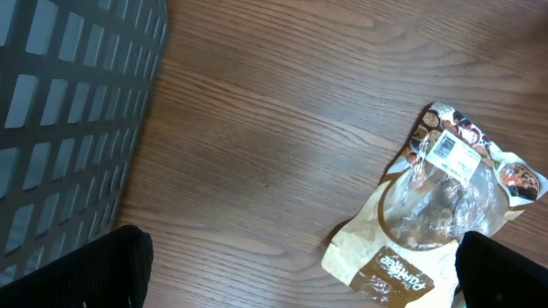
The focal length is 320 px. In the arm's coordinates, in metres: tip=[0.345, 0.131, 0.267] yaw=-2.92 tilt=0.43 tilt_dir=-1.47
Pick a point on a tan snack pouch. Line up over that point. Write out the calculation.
Tan snack pouch: at (460, 185)
Where the gripper would land: (286, 153)
Offset right in the image ~ 0.185 m
Offset up in the image ~ -0.029 m
Image right, in the arm's axes = (cos(yaw), sin(yaw)) = (cos(-2.92), sin(-2.92)) = (-0.976, -0.220)
Image up, in the arm's axes = (-sin(yaw), cos(yaw)) = (0.220, -0.976)
Move = offset right * image right + offset up * image up = 0.185 * (-0.976, -0.220) + (-0.029) * (0.220, -0.976) = (-0.187, -0.012) m
Goal = tip + move = (0.345, 0.131) + (-0.187, -0.012) = (0.158, 0.119) m
Length of the move = sqrt((-0.187)**2 + (-0.012)**2) = 0.187 m
Lined up to begin with (within 0.02 m)? 0.187 >= 0.02, so no
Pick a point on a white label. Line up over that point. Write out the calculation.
White label: at (453, 156)
Where the gripper would land: (286, 153)
Offset right in the image ~ 0.180 m
Offset up in the image ~ 0.001 m
Image right, in the arm's axes = (cos(yaw), sin(yaw)) = (cos(-2.92), sin(-2.92)) = (-0.976, -0.220)
Image up, in the arm's axes = (-sin(yaw), cos(yaw)) = (0.220, -0.976)
Move = offset right * image right + offset up * image up = 0.180 * (-0.976, -0.220) + 0.001 * (0.220, -0.976) = (-0.175, -0.041) m
Goal = tip + move = (0.345, 0.131) + (-0.175, -0.041) = (0.170, 0.090) m
Length of the move = sqrt((-0.175)**2 + (-0.041)**2) = 0.180 m
Lined up to begin with (within 0.02 m)? 0.180 >= 0.02, so no
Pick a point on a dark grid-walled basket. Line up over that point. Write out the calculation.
Dark grid-walled basket: at (76, 21)
Where the gripper would land: (286, 153)
Offset right in the image ~ -0.122 m
Offset up in the image ~ 0.093 m
Image right, in the arm's axes = (cos(yaw), sin(yaw)) = (cos(-2.92), sin(-2.92)) = (-0.976, -0.220)
Image up, in the arm's axes = (-sin(yaw), cos(yaw)) = (0.220, -0.976)
Move = offset right * image right + offset up * image up = -0.122 * (-0.976, -0.220) + 0.093 * (0.220, -0.976) = (0.140, -0.064) m
Goal = tip + move = (0.345, 0.131) + (0.140, -0.064) = (0.485, 0.067) m
Length of the move = sqrt(0.140**2 + (-0.064)**2) = 0.154 m
Lined up to begin with (within 0.02 m)? 0.154 >= 0.02, so no
